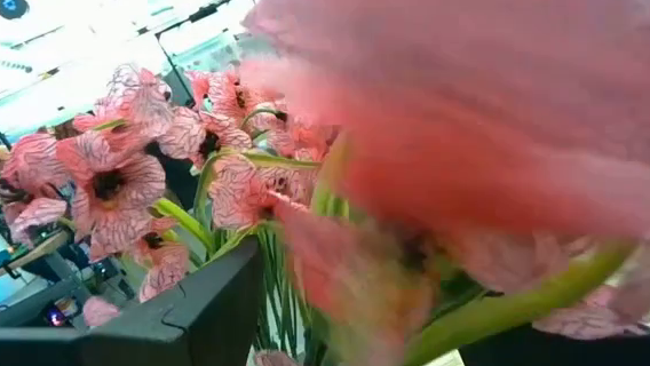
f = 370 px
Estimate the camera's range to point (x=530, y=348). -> Approximately 0.06 m.
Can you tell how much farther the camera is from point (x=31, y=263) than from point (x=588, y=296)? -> 2.56 m farther.
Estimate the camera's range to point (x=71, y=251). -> Its depth is about 2.88 m.
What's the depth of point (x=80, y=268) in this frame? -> Estimated at 2.93 m.
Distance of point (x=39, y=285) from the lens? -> The depth is 2.68 m.
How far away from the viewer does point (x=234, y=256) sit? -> It's about 0.09 m away.
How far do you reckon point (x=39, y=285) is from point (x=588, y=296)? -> 3.49 m or so.
